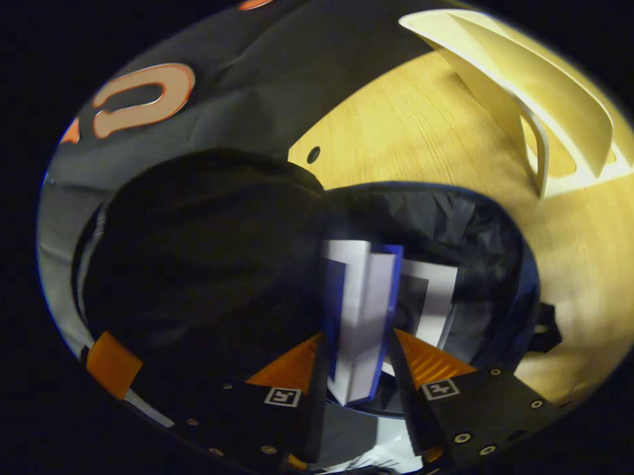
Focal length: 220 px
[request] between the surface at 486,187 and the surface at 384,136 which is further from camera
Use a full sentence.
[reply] Of the surface at 486,187 and the surface at 384,136, the one with the larger depth is the surface at 384,136.
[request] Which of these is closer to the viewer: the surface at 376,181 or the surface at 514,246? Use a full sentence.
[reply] In the depth comparison of the surface at 376,181 and the surface at 514,246, the closer one is the surface at 514,246.
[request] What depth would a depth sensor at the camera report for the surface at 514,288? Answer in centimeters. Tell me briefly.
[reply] The camera depth at the surface at 514,288 is 13.0 cm.
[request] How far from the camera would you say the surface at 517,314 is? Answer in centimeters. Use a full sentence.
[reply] Along the camera's viewing axis, the surface at 517,314 is 12.0 cm out.
